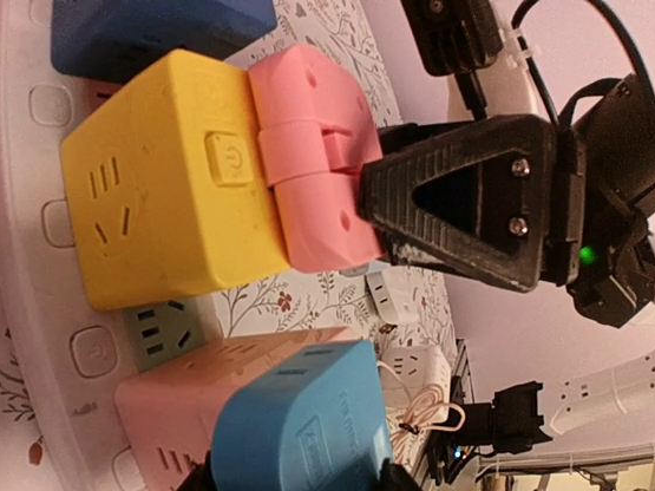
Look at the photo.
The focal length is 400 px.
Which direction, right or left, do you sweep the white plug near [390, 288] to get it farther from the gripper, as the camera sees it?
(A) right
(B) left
A
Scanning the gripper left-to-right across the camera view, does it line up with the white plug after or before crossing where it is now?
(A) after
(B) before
A
